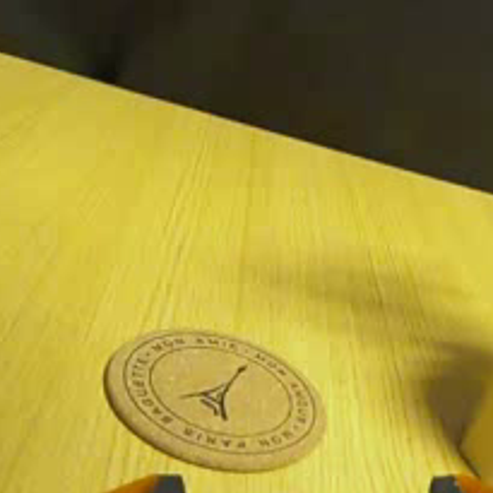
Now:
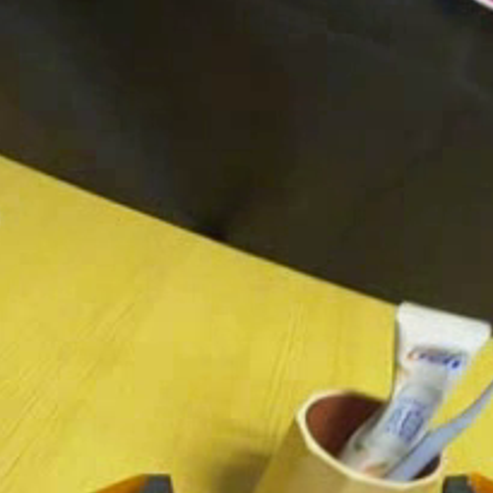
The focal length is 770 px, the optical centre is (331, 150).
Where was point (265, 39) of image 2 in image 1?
out of view
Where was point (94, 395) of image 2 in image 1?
out of view
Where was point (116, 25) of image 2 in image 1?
out of view
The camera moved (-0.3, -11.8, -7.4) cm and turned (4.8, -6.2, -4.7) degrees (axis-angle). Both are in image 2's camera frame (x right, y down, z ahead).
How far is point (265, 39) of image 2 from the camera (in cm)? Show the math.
Same point in image 1: out of view, so can't triangulate
Depth by eye ≈ 60.8 cm
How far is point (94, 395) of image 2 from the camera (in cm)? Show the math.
Same point in image 1: out of view, so can't triangulate
Depth by eye ≈ 43.5 cm
